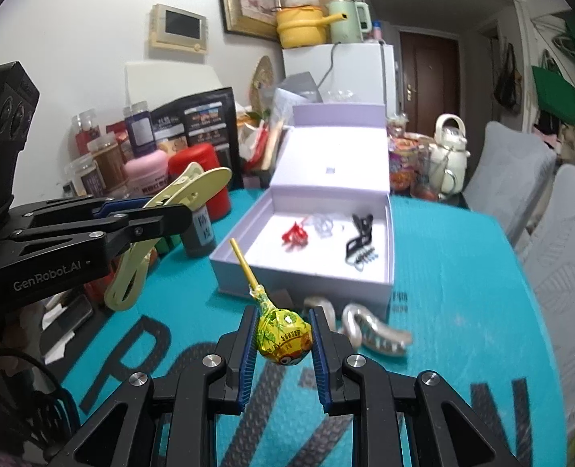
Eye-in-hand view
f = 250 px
Q: How far away does the spot at column 242, row 230 sit from the point where this was shot (mm)?
A: 374 millimetres
Q: Looking at this photo, is the spot at column 420, row 270 farther from the camera than the spot at column 454, row 292?
A: yep
Q: Relative to the camera, is the spot at column 459, row 344 farther off than the spot at column 435, row 92?
A: nope
